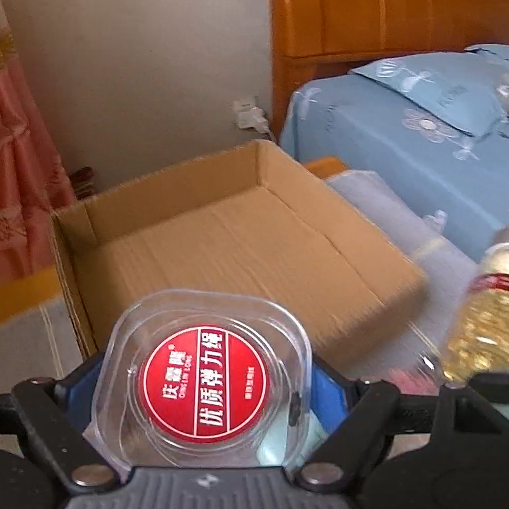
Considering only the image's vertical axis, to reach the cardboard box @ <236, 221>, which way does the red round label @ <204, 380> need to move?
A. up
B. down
A

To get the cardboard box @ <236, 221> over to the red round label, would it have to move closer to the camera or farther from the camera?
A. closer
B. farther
A

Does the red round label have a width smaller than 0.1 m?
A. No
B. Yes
B

